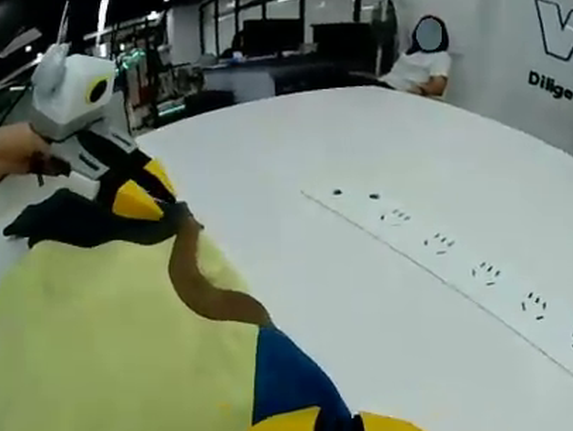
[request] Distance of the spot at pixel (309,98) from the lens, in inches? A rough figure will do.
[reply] 27 in
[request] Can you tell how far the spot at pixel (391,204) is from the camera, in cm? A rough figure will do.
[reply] 25 cm
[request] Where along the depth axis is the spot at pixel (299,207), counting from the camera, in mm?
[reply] 252 mm
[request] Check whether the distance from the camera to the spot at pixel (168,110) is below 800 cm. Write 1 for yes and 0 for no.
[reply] 1
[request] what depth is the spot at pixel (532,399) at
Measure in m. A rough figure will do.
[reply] 0.09 m
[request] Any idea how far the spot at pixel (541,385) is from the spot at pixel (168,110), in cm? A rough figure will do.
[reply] 435 cm
